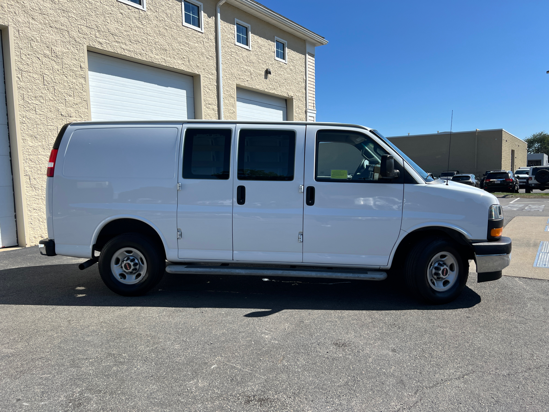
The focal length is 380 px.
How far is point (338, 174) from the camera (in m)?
4.570
